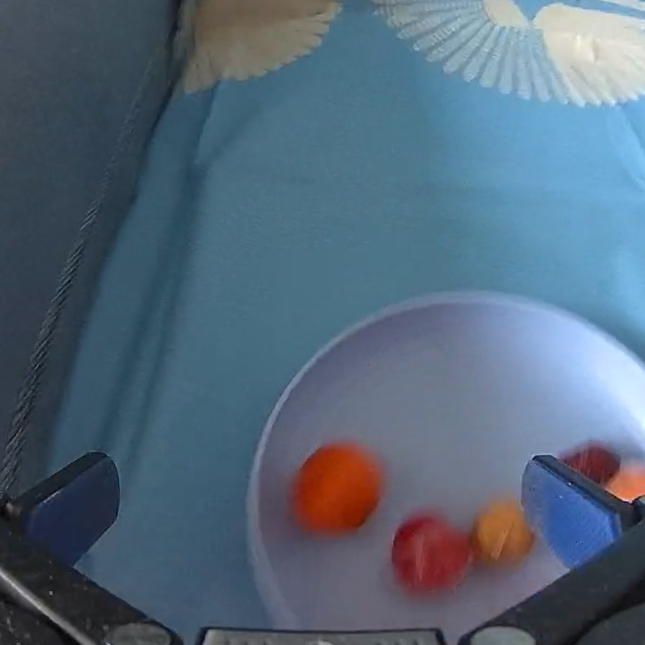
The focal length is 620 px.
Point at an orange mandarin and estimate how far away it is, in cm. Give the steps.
Position in the image: (337, 489)
Edges: (336, 442), (336, 536)
Size in the image = 536 - 442 = 94 px
True size ~ 3.7 cm
Depth = focal length * true size / size in the image = 620 * 3.7 / 94 = 24.4 cm
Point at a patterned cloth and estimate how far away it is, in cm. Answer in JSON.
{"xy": [510, 154], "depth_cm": 38.3}
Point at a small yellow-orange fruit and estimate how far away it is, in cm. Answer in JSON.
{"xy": [502, 531], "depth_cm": 22.3}
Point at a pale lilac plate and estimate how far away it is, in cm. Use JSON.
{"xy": [477, 354], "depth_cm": 28.1}
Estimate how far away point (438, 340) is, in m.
0.282
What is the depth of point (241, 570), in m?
0.223
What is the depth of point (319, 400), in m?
0.258
